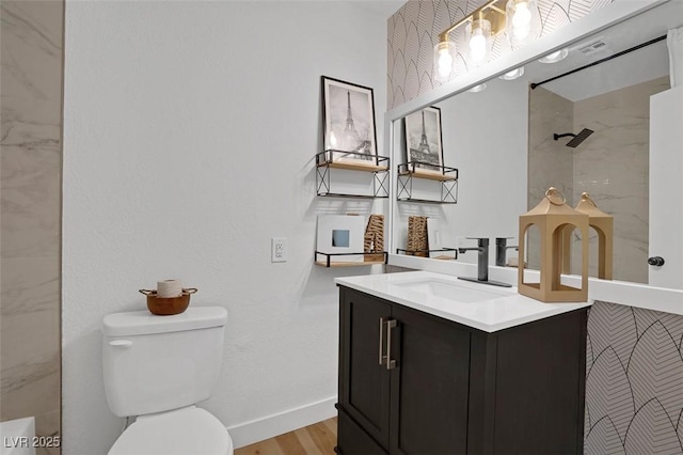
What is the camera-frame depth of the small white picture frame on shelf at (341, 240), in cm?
198.4
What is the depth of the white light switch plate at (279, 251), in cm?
183.6
